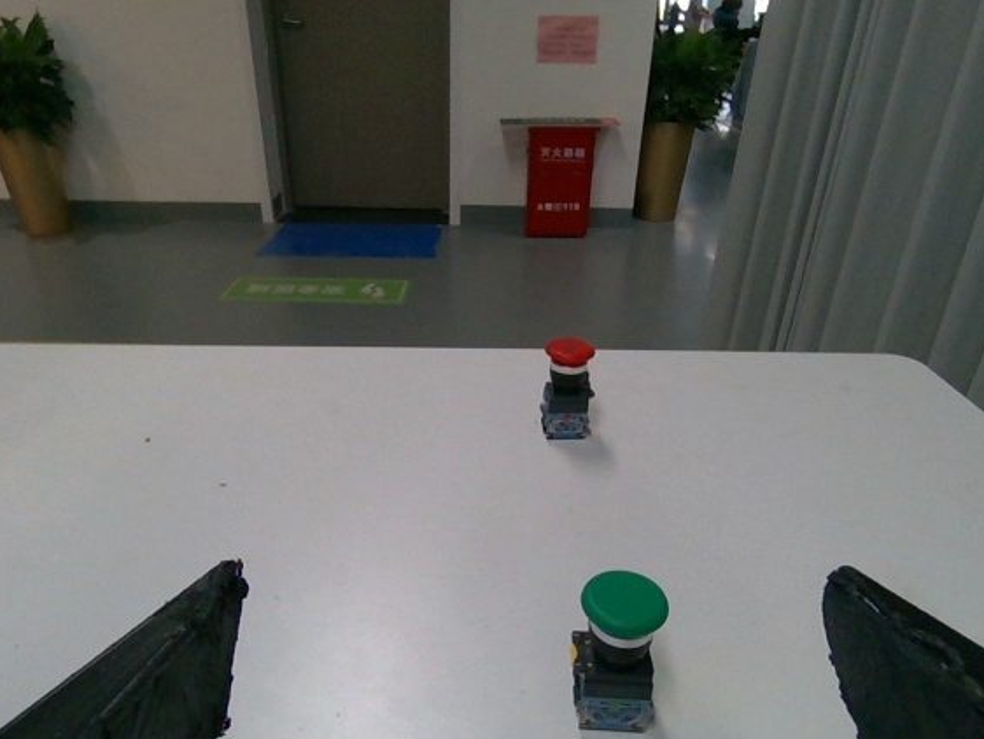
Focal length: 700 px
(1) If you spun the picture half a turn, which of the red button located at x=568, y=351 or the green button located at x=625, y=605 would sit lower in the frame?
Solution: the red button
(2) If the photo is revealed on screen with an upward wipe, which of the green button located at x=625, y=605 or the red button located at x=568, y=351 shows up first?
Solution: the green button
